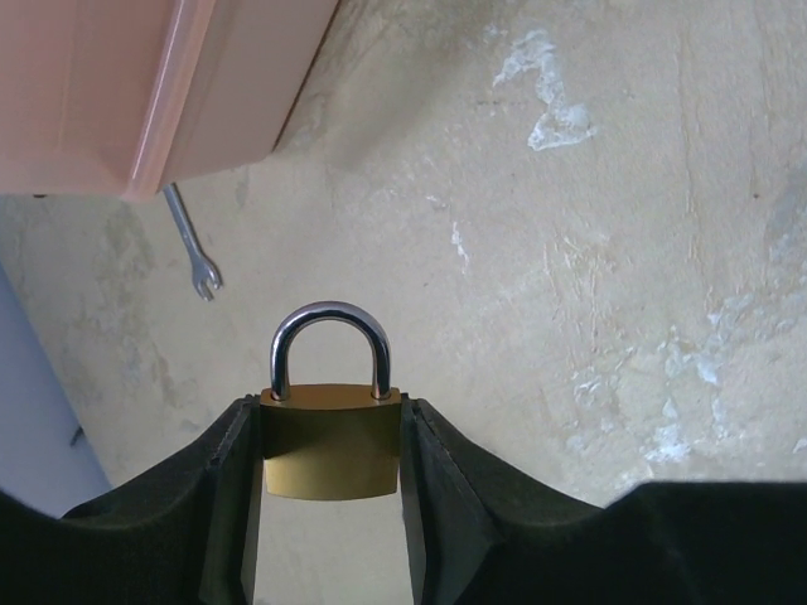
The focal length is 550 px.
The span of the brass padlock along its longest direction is 5.4 cm.
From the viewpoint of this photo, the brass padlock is 13.9 cm away.
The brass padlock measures 3.6 cm across.
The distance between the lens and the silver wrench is 47.8 cm.
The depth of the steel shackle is 13.7 cm.
